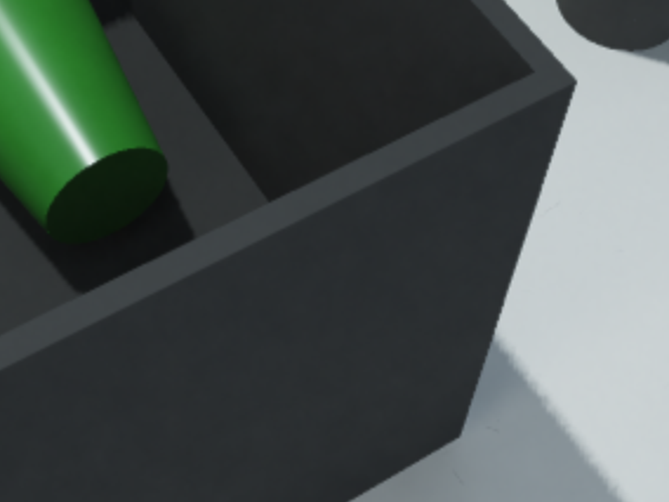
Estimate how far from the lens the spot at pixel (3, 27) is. 58.0 centimeters
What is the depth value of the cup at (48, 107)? 56.8 centimeters
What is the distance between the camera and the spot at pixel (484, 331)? 51.0 centimeters
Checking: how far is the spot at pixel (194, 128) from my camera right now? 65.1 centimeters
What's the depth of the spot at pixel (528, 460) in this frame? 58.5 centimeters
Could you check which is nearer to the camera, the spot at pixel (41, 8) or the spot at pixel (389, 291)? the spot at pixel (389, 291)
